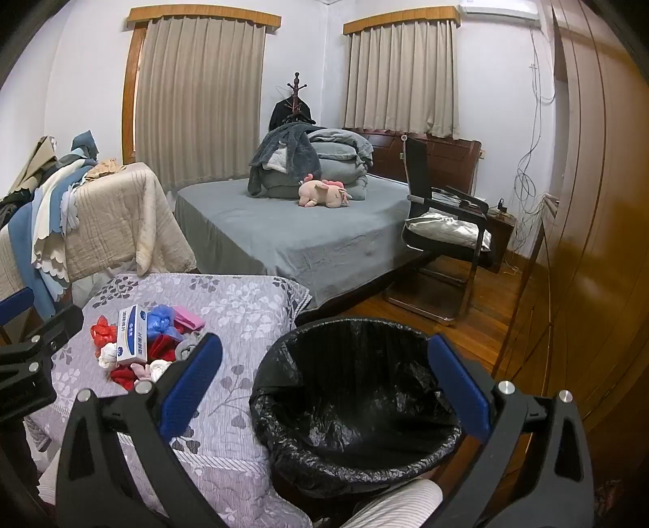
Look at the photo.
How far from the camera would you say the spot at (232, 279) is? Roughly is fine.
2 feet
how far is the spot at (246, 86) from the spot at (326, 445) in real life
Roughly is fine.
10 feet
Tell me how far into the scene the spot at (410, 100) sits, measured from the camera. Roughly is fine.
7 feet
Would you say the spot at (379, 365) or the spot at (246, 86) is farther from the camera?
The spot at (246, 86)
What's the distance to the spot at (229, 212) from the camera position? Roughly is fine.
4 feet
what depth is the spot at (169, 147) at
Roughly is fine.
6 feet
